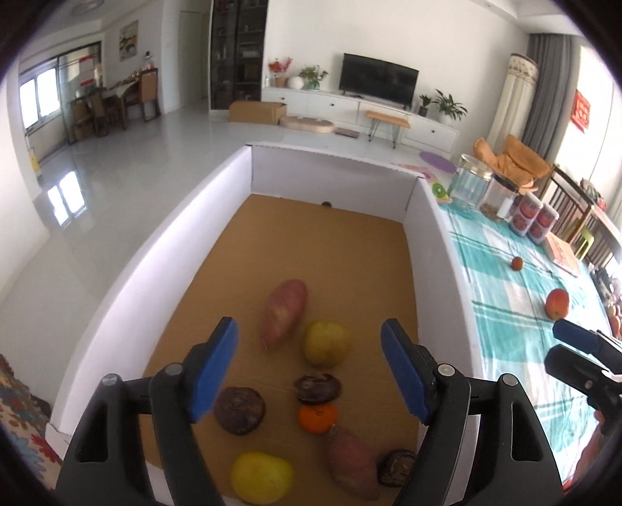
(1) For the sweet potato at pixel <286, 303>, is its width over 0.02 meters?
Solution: yes
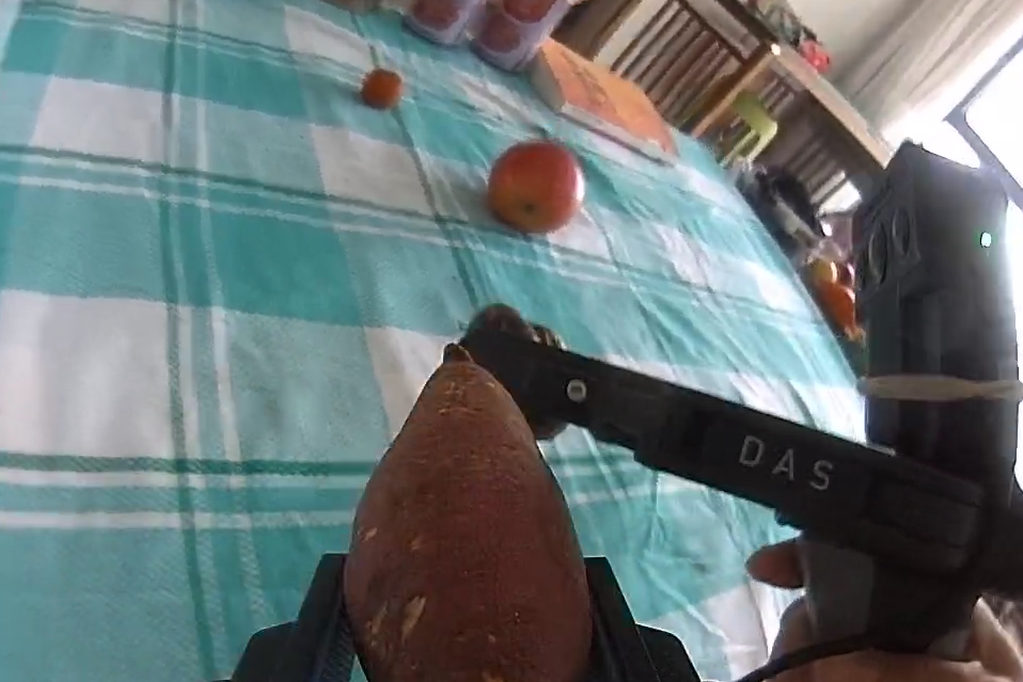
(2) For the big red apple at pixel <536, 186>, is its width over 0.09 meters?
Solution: no
